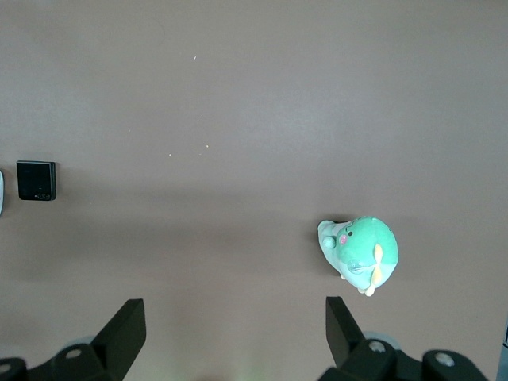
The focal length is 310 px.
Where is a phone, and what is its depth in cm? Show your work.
Location: (36, 179)
Edges: (36, 161), (36, 200)
Span in pixels = 200 - 161 = 39 px
Real span ≈ 8.3 cm
Depth = focal length * real span / span in pixels = 310 * 8.3 / 39 = 66.0 cm
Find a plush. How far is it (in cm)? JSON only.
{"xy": [359, 250], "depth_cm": 50.0}
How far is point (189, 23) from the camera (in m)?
0.614
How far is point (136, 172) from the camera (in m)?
0.656
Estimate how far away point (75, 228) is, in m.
0.674
